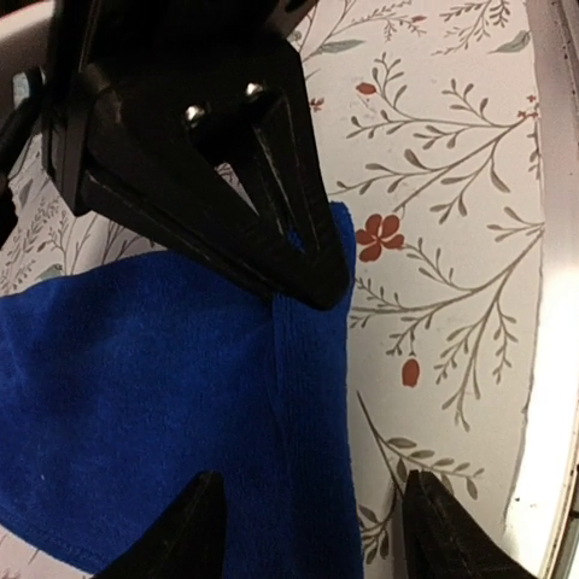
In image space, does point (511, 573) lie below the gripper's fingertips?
Yes.
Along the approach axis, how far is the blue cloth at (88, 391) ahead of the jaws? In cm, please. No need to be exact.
6 centimetres in the pointing direction.
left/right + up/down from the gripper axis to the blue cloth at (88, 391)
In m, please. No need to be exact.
Shift 0.10 metres to the left and 0.02 metres down.
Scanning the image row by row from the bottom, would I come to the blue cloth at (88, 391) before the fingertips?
No.
